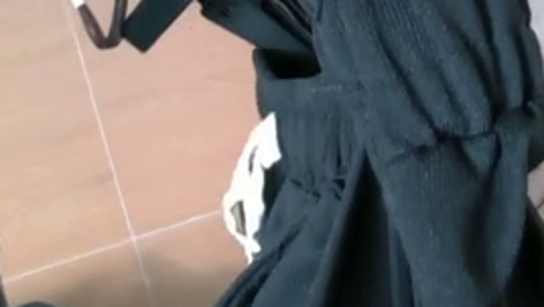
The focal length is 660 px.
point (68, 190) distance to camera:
143 cm.
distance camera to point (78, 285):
135 cm.
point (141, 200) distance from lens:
143 cm.
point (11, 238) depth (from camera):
138 cm.
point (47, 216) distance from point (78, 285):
16 cm.
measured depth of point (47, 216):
141 cm.
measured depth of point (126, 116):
151 cm.
